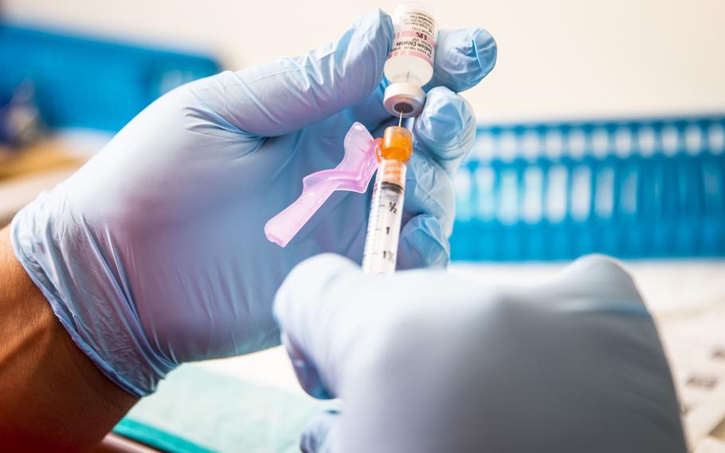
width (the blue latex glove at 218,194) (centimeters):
9.1
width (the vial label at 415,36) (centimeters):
1.4
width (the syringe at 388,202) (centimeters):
0.9
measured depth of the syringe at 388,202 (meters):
0.291
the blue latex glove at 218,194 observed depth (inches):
12.7
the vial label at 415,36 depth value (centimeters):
30.1
